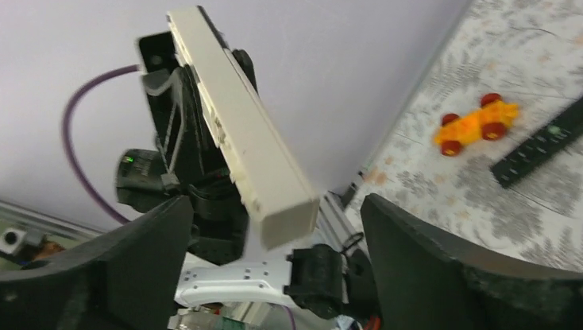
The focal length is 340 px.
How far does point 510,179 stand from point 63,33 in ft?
2.358

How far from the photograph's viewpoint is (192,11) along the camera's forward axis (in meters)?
0.194

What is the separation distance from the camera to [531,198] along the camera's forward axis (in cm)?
39.0

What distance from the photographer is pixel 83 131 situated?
646mm

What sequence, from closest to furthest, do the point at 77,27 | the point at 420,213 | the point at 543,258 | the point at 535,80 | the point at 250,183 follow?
the point at 250,183 < the point at 543,258 < the point at 535,80 < the point at 420,213 < the point at 77,27

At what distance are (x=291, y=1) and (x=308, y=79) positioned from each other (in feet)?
0.497

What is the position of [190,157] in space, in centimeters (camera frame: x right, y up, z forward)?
(-6.0, 0.5, 20.2)

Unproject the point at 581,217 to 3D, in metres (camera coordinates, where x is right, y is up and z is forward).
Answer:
(0.281, -0.051, 0.342)

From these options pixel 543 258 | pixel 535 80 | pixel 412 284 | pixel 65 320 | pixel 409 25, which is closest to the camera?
pixel 65 320

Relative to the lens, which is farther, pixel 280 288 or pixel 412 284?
pixel 280 288

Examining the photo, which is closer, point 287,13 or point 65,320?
point 65,320

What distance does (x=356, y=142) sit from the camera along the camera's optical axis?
0.777 meters

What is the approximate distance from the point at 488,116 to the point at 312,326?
1.545 feet

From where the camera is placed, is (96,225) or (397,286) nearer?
(397,286)

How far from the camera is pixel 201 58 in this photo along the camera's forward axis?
0.546ft

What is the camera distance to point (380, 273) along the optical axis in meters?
0.126

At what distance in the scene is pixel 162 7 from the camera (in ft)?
1.953

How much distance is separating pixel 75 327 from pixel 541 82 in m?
0.529

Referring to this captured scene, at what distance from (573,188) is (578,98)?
0.325 ft

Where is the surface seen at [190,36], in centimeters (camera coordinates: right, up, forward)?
(-5.4, 6.8, 17.9)

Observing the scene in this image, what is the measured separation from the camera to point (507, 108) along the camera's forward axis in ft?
1.456

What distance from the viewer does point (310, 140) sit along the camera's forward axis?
2.469ft

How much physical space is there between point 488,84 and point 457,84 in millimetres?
62
